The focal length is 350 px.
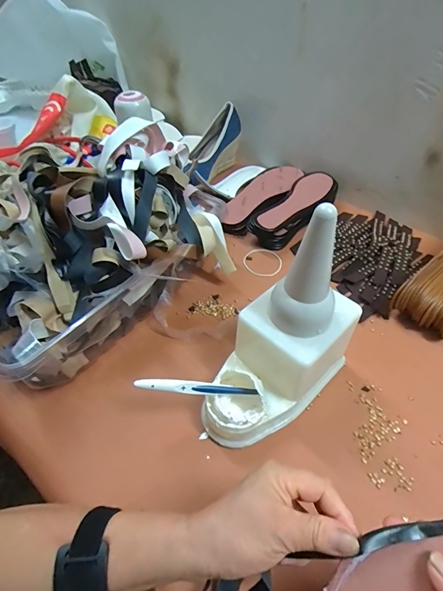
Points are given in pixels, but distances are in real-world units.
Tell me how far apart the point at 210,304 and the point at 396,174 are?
421mm

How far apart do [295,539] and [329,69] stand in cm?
69.4

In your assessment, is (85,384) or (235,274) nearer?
(85,384)

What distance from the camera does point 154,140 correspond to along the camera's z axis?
487 millimetres

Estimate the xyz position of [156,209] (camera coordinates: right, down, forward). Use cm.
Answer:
(-8.7, -11.6, 47.2)

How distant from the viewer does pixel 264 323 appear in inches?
15.12

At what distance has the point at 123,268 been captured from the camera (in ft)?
1.404

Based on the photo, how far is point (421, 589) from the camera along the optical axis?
22.3 cm

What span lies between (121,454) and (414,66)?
2.262 ft

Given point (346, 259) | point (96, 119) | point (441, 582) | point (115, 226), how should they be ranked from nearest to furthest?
point (441, 582)
point (115, 226)
point (346, 259)
point (96, 119)

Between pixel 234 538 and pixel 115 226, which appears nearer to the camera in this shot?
pixel 234 538

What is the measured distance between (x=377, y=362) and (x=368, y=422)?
9.2 centimetres

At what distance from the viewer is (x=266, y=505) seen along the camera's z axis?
0.789ft

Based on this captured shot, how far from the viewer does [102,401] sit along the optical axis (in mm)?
434

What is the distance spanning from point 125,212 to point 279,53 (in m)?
0.470

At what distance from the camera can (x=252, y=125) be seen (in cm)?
78.5

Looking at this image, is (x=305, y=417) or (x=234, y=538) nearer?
(x=234, y=538)

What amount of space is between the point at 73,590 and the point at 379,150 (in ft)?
2.385

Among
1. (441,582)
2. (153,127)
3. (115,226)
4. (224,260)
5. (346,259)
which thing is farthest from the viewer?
(346,259)

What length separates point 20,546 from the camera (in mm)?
248

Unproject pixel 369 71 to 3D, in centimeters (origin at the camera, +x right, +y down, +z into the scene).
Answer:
(24.5, -37.1, 58.3)

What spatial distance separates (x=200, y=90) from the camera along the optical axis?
2.608 feet

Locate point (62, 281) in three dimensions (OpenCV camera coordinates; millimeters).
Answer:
(-195, -18, 432)
